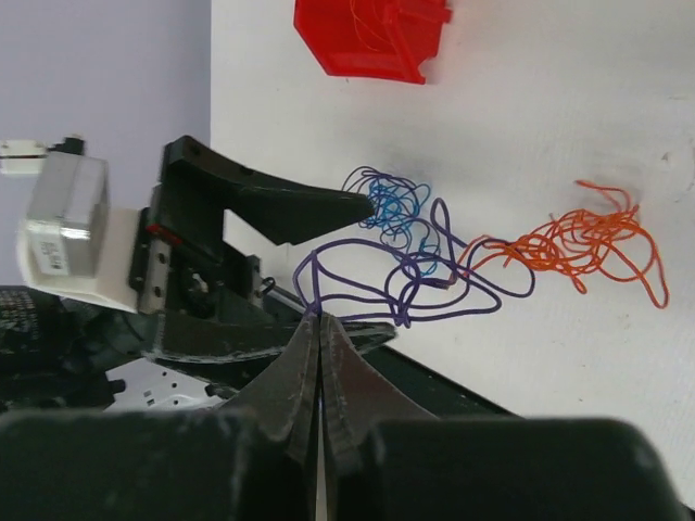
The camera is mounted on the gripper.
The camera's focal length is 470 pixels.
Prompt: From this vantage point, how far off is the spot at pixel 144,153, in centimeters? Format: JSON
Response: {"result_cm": 70.6}

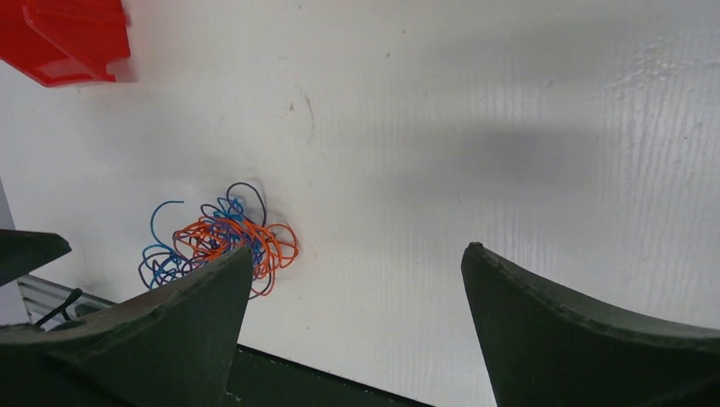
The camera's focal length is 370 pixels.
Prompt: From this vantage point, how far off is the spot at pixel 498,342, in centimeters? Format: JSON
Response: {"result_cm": 11.1}

